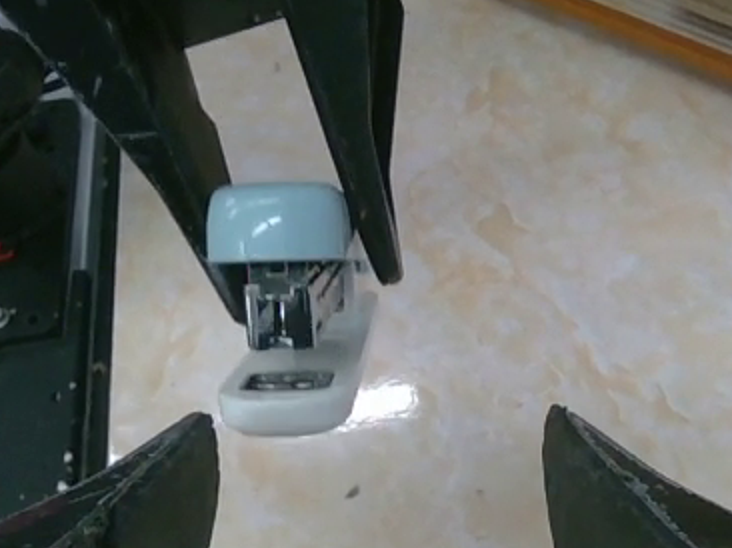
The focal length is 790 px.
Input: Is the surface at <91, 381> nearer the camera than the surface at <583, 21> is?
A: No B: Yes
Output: B
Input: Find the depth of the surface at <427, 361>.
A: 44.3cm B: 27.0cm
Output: A
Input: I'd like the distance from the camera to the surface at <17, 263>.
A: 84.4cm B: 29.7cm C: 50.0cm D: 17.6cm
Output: C
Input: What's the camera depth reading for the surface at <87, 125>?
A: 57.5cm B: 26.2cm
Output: A
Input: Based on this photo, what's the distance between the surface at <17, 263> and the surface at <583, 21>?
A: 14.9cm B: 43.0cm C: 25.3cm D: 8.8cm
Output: B
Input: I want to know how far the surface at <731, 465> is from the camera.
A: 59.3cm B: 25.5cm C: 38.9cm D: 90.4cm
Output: C
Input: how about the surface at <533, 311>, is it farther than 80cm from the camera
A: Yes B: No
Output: B
